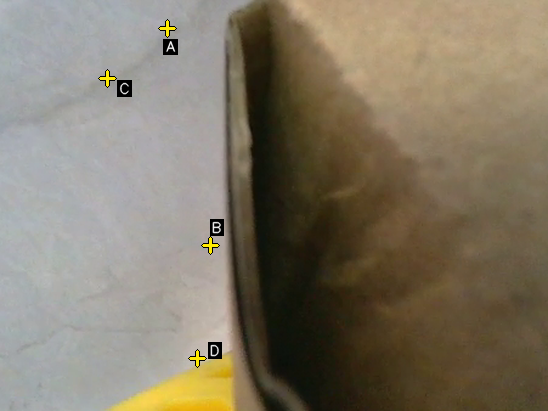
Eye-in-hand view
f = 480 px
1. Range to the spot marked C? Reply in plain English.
The distance between the lens and the spot marked C is 27.5 centimeters.
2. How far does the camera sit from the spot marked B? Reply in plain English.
Looking through the camera, the spot marked B is about 28.1 centimeters away.
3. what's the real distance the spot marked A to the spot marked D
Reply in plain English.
Measured point to point, the spot marked A and the spot marked D are 19.5 centimeters apart.
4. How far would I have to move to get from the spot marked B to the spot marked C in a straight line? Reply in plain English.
The spot marked B and the spot marked C sit about 11.4 centimeters from each other.
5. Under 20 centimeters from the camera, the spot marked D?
no
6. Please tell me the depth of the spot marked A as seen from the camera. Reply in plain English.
By my estimate, the spot marked A is 28.4 centimeters from the camera.
